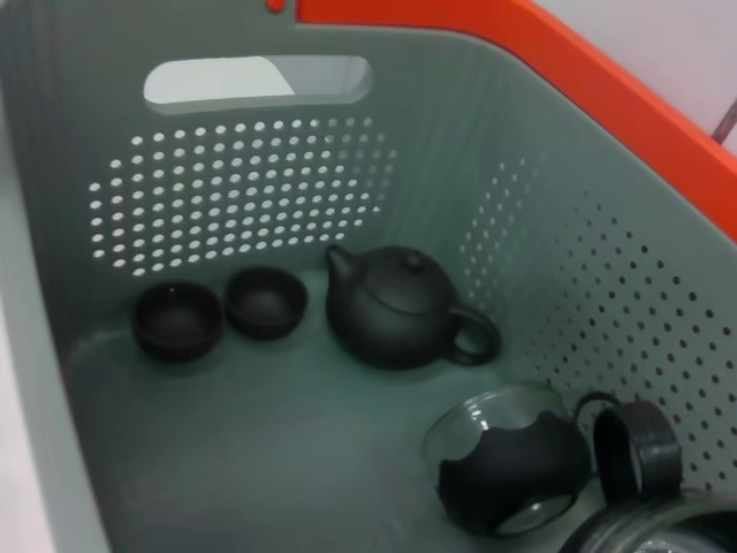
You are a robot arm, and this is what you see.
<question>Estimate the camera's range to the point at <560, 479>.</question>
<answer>It's about 0.320 m away.</answer>
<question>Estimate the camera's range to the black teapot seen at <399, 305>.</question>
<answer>It's about 0.390 m away.</answer>
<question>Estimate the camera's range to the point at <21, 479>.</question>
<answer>It's about 0.164 m away.</answer>
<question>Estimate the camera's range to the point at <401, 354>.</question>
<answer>It's about 0.392 m away.</answer>
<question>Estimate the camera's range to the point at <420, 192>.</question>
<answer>It's about 0.422 m away.</answer>
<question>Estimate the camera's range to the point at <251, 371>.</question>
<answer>It's about 0.389 m away.</answer>
